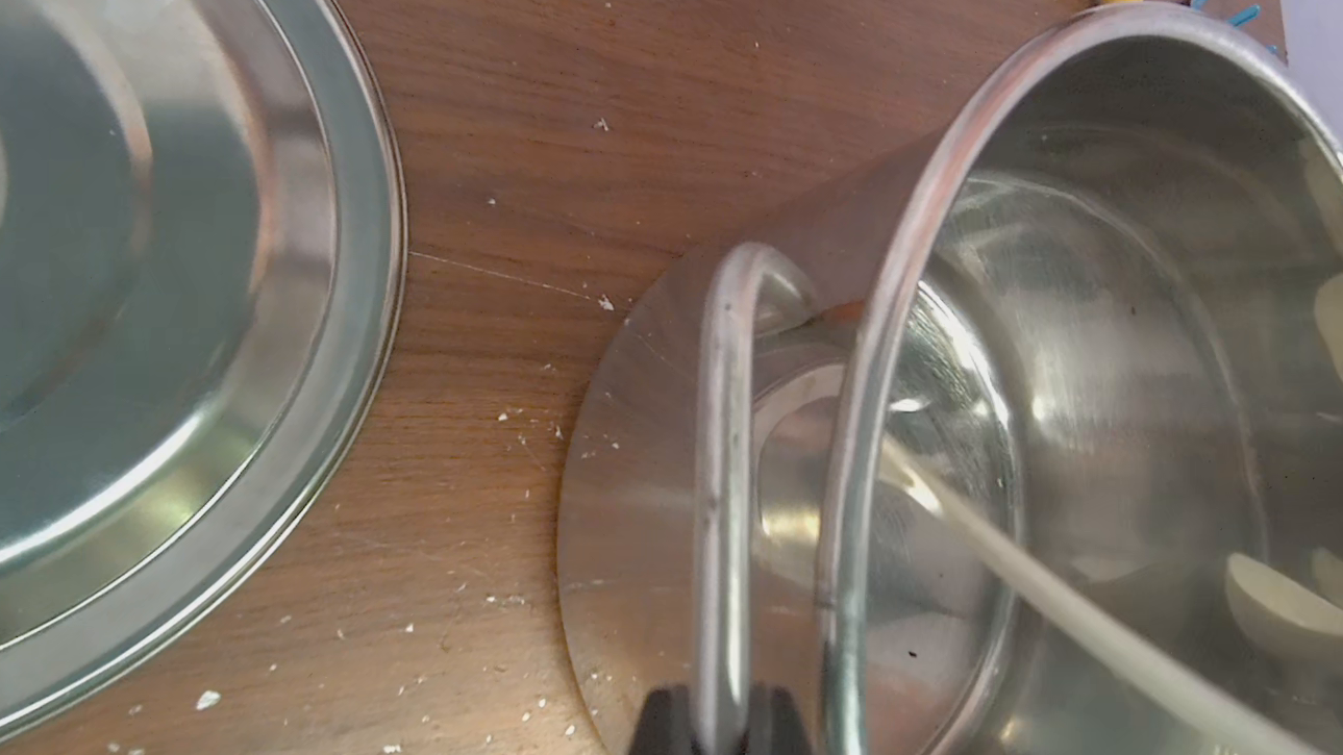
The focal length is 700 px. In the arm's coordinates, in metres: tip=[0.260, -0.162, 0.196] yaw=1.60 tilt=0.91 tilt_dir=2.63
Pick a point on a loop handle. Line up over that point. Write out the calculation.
Loop handle: pixel (728, 452)
Going straight down, the gripper lands at: (433, 570)
Gap right in the picture ~ -0.004 m
Gap up in the picture ~ 0.028 m
Picture right, in the arm's axes = (cos(yaw), sin(yaw)) = (cos(1.60), sin(1.60)) = (-0.029, 1.000)
Picture up, in the arm's axes = (-sin(yaw), cos(yaw)) = (-1.000, -0.029)
Move = gap right * picture right + gap up * picture up = -0.004 * (-0.029, 1.000) + 0.028 * (-1.000, -0.029) = (-0.028, -0.005) m
New position = tip + move = (0.260, -0.162) + (-0.028, -0.005) = (0.232, -0.167) m
Distance to move = sqrt((-0.028)**2 + (-0.005)**2) = 0.028 m
Lined up before the move (within 0.02 m)? 0.028 >= 0.02, so no
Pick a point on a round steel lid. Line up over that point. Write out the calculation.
Round steel lid: pixel (40, 225)
Going straight down, the gripper lands at: (433, 570)
Gap right in the picture ~ -0.113 m
Gap up in the picture ~ 0.089 m
Picture right, in the arm's axes = (cos(yaw), sin(yaw)) = (cos(1.60), sin(1.60)) = (-0.029, 1.000)
Picture up, in the arm's axes = (-sin(yaw), cos(yaw)) = (-1.000, -0.029)
Move = gap right * picture right + gap up * picture up = -0.113 * (-0.029, 1.000) + 0.089 * (-1.000, -0.029) = (-0.086, -0.116) m
New position = tip + move = (0.260, -0.162) + (-0.086, -0.116) = (0.174, -0.278) m
Distance to move = sqrt((-0.086)**2 + (-0.116)**2) = 0.144 m
Lined up before the move (within 0.02 m)? 0.144 >= 0.02, so no
